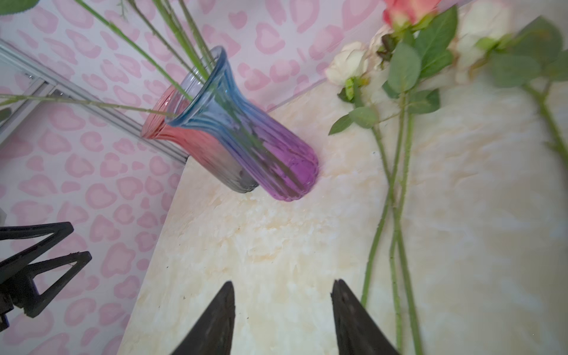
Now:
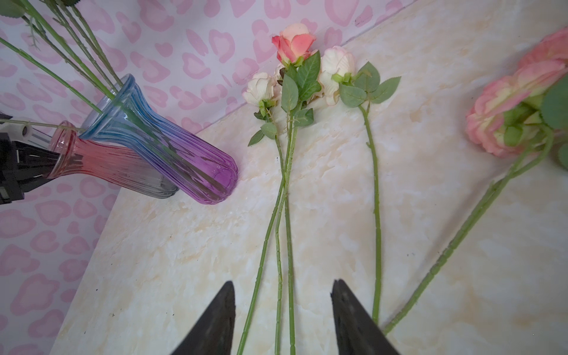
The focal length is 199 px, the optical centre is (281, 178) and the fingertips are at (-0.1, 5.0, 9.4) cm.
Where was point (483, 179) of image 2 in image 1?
out of view
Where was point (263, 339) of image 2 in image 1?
out of view
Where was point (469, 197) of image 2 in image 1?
out of view
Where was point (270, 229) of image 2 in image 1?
[375, 248]
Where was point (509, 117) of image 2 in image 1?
out of view
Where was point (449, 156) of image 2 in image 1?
out of view
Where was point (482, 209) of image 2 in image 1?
out of view
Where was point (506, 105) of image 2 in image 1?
out of view
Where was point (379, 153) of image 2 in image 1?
out of view
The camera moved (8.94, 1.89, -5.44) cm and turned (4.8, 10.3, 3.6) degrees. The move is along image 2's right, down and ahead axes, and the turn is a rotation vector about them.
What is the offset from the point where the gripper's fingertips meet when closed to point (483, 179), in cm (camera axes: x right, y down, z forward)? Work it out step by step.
Match in image 1: out of view, so can't triangulate
Depth ≈ 20.6 cm
Right of the camera = (x - centre x) · depth / focal length = (483 - 281) · 20.6 / 199 = 20.9 cm
Down from the camera = (y - centre y) · depth / focal length = (179 - 178) · 20.6 / 199 = 0.1 cm
From the fingertips = (right, down, depth) - fingertips = (20.9, 0.1, 20.6) - (-0.1, 5.0, 9.4) = (21.0, -4.9, 11.2) cm
Is that point where the fingertips would close? no
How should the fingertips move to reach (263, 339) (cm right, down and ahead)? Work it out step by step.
Match in image 1: out of view, so can't triangulate
Depth ≈ 24.4 cm
Right of the camera ≈ -2.3 cm
Down from the camera ≈ 18.5 cm
From the fingertips = (right, down, depth) - fingertips = (-2.3, 18.5, 24.4) - (-0.1, 5.0, 9.4) = (-2.2, 13.5, 15.0) cm
Is that point where the fingertips would close? no
